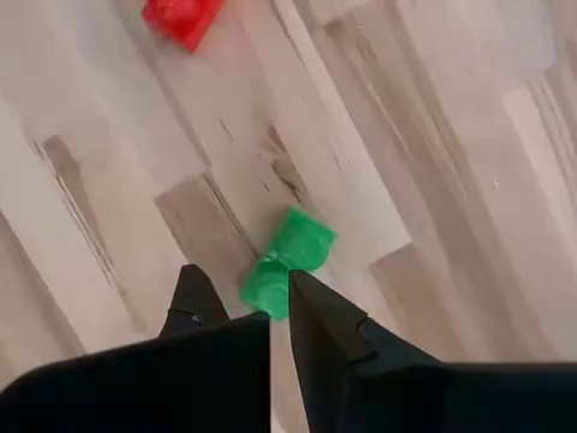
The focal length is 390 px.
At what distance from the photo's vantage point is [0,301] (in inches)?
9.34

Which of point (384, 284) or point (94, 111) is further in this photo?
point (384, 284)

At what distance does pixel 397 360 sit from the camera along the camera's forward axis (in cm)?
6.3

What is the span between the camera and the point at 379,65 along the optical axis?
0.24 m

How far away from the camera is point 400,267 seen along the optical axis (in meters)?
0.26

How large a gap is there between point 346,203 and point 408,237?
0.04 metres

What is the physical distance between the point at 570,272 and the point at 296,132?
20.0cm

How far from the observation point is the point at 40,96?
0.744 ft

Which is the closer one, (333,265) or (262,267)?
(262,267)

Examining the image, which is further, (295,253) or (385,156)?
(385,156)

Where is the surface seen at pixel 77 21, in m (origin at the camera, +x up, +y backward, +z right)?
(0.118, -0.224, -0.127)

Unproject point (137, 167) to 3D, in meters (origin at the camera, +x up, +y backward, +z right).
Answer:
(0.030, -0.236, -0.094)

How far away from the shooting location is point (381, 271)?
256 mm

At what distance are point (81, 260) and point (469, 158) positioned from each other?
25.4 centimetres

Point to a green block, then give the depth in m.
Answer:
(286, 257), 0.225 m

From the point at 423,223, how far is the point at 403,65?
0.10 metres

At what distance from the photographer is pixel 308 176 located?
9.68 inches

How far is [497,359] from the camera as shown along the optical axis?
0.27 meters
